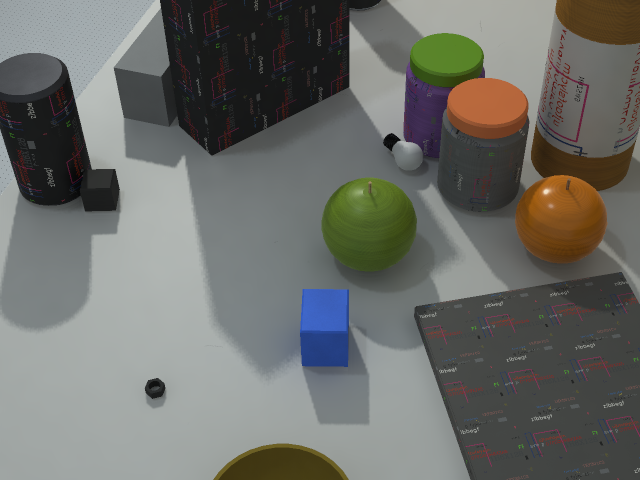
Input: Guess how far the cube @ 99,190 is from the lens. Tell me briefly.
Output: Approximately 867 millimetres.
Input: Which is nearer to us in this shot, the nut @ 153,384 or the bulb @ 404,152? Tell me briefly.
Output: The nut.
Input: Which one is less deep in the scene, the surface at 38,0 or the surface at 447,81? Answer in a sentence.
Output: The surface at 447,81 is in front.
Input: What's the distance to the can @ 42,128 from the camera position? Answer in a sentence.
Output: That's 828 millimetres.
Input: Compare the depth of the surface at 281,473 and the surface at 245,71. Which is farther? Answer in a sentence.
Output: The more distant is the surface at 245,71.
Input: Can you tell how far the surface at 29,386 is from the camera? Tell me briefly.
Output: Close to 755 millimetres.
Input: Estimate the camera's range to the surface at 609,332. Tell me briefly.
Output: Roughly 764 millimetres from the viewpoint.
